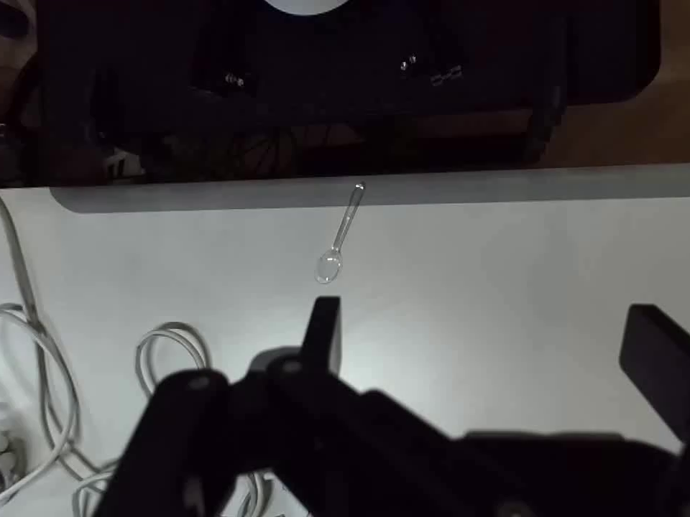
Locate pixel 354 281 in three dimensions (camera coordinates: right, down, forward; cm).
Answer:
(1.2, 2.7, 59.8)

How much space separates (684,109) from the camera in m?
1.188

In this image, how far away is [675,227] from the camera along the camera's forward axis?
20.07 inches

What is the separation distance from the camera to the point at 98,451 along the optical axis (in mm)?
696

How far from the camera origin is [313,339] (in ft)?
0.433

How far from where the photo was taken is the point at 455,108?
0.551m

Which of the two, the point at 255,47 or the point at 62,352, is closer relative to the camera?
the point at 255,47

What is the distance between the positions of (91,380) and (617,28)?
73.0cm

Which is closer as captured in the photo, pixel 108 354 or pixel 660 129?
pixel 108 354

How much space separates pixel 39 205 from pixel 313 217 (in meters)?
0.368

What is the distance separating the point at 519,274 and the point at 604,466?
486 mm

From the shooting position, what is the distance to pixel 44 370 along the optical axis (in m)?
0.711

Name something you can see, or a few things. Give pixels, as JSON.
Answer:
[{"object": "clear spoon", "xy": [331, 264]}]

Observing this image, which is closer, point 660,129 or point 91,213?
point 91,213

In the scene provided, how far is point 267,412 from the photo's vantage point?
113 millimetres

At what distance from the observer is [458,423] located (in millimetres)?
569

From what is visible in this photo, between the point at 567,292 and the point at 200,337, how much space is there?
426 mm

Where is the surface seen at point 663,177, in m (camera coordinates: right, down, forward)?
(0.323, -0.082, 0.512)
